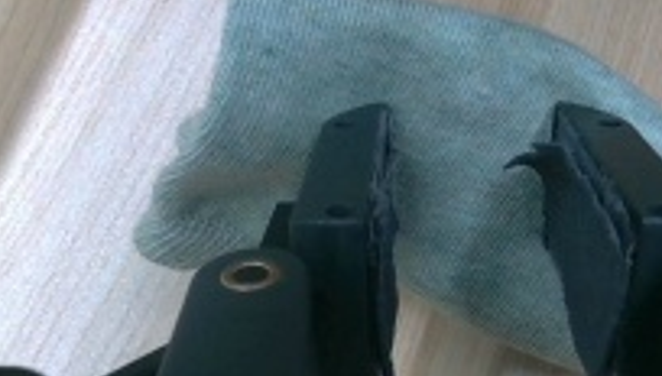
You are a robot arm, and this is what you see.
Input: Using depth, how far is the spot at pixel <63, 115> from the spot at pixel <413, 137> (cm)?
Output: 7.6 cm or so.
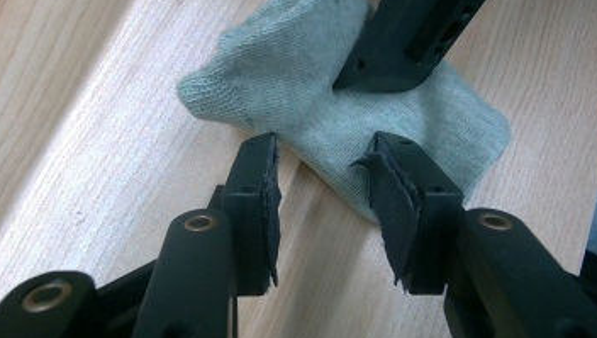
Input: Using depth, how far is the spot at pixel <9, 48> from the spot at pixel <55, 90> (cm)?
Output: 2.4 cm or so.
